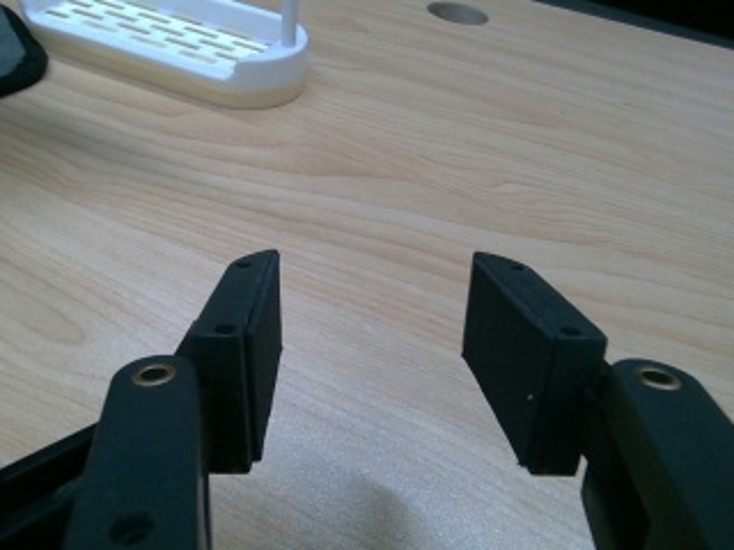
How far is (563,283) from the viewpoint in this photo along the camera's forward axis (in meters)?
0.196

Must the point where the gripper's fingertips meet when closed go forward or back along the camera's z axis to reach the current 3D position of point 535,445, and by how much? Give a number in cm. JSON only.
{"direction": "back", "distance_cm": 3.2}

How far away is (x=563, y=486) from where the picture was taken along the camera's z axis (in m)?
0.138

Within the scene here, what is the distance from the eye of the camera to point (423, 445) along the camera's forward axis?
13.9 cm

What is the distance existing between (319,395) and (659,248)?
0.165 m

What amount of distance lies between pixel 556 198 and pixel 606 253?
1.44 inches

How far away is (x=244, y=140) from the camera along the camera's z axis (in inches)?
9.00

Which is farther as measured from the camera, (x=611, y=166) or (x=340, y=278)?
(x=611, y=166)

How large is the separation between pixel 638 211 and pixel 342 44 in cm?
20.5

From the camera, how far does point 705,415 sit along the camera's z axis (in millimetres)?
64

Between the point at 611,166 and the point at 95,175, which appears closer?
the point at 95,175

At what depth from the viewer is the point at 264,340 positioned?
8.5 cm

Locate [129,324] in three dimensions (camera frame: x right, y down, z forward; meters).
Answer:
(-0.074, 0.015, 0.150)

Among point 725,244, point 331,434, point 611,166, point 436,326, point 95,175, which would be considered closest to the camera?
point 331,434

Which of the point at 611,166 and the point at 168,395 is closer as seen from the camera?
the point at 168,395

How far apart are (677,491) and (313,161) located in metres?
0.196

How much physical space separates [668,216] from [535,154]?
67 mm

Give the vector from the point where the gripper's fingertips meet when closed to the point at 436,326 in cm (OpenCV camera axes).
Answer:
(2.2, 0.9, 5.8)

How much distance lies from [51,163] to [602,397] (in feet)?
0.702

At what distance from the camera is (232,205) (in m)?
0.196

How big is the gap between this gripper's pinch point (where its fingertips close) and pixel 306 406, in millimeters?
45

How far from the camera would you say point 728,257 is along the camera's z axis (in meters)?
0.224

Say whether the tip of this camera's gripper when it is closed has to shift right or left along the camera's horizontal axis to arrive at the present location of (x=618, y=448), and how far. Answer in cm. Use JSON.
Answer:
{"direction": "right", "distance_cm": 3.2}

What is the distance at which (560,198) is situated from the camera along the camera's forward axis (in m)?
0.236

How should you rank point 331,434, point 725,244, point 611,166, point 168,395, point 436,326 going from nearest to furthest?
point 168,395 → point 331,434 → point 436,326 → point 725,244 → point 611,166

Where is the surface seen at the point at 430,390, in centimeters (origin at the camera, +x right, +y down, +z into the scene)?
(1.9, 3.5, 15.2)

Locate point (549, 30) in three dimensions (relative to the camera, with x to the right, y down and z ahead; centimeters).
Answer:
(14.3, -19.3, 40.1)
